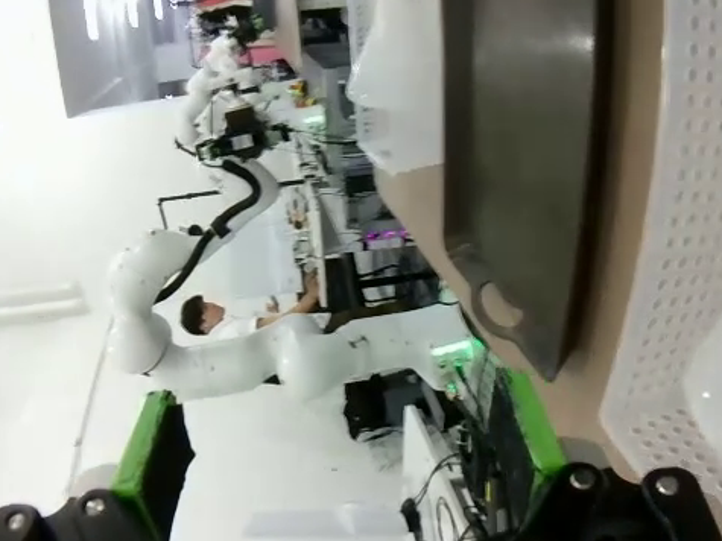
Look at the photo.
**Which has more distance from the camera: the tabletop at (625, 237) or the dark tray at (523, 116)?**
dark tray

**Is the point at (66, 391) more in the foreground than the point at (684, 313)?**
No.

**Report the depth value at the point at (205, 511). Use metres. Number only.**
2.68

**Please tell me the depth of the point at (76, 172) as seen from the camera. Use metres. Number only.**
3.76

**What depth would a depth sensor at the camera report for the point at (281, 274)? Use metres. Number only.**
2.94

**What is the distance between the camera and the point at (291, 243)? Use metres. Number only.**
2.93

